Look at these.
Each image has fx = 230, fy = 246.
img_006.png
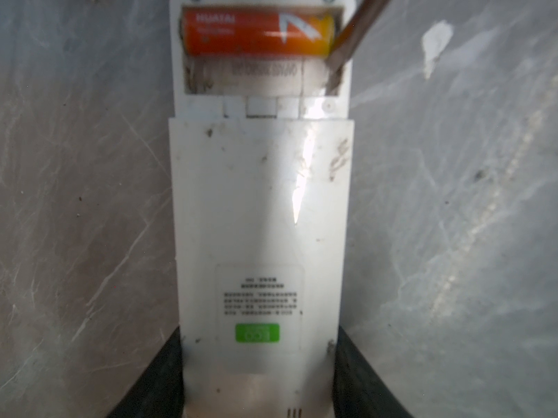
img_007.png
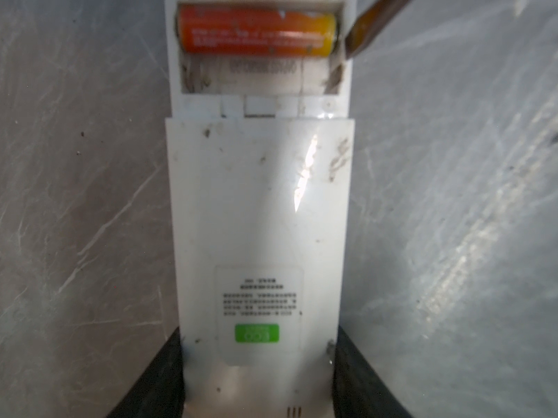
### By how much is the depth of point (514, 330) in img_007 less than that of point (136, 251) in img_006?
4.0cm.

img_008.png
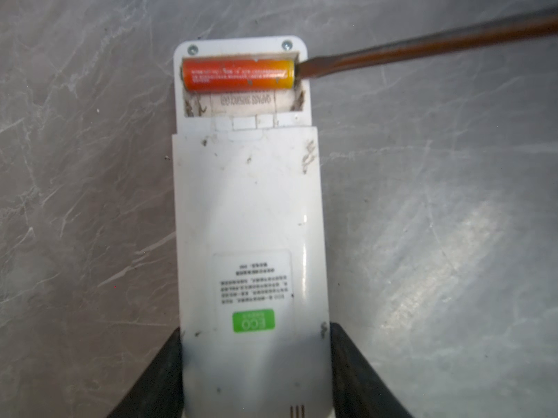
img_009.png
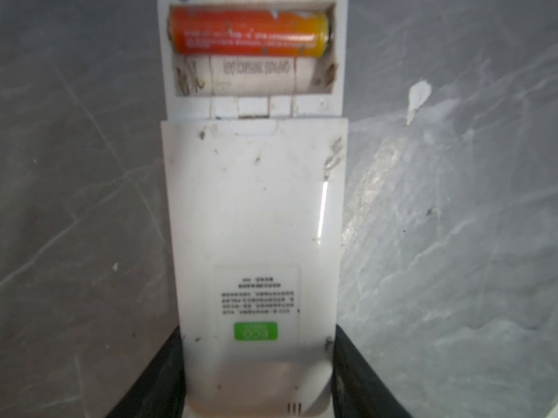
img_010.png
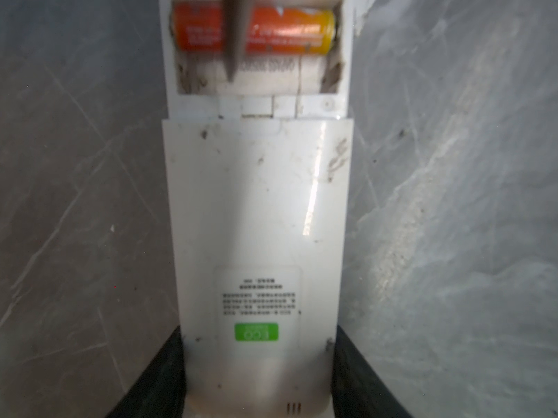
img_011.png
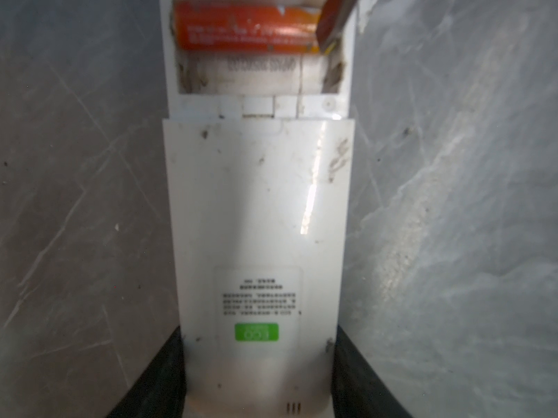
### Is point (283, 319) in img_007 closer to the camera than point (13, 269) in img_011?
Yes.

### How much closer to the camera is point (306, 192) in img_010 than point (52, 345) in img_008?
9.1cm.

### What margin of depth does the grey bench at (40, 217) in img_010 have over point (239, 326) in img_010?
~2.9cm.

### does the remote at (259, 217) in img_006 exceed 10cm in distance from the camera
No.

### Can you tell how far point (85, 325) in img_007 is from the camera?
~14.7cm.

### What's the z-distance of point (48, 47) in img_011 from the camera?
~9.0cm.

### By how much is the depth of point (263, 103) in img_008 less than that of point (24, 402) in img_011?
6.2cm.

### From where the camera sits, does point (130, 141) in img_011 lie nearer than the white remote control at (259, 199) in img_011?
No.

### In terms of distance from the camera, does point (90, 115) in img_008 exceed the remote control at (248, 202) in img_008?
Yes.

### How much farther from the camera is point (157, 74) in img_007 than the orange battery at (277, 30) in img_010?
3.1cm.

